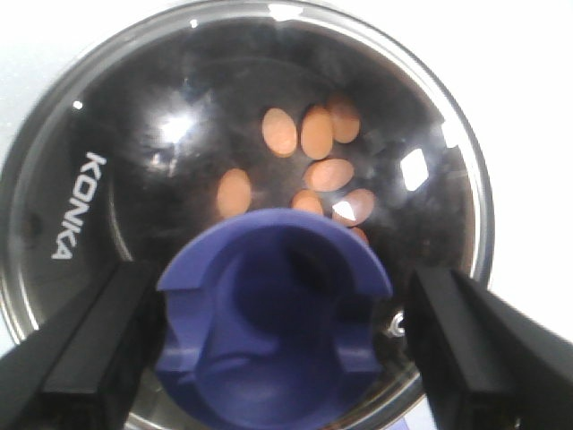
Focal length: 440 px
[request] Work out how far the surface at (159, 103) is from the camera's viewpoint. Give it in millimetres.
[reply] 215
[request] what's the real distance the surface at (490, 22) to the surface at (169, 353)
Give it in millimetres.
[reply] 234
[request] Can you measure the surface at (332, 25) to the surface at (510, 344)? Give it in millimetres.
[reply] 160
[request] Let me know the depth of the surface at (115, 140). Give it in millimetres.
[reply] 210
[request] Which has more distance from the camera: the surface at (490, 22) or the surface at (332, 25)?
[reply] surface at (490, 22)
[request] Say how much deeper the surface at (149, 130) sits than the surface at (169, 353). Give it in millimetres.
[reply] 133
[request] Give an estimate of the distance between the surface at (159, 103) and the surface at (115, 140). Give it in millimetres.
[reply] 27
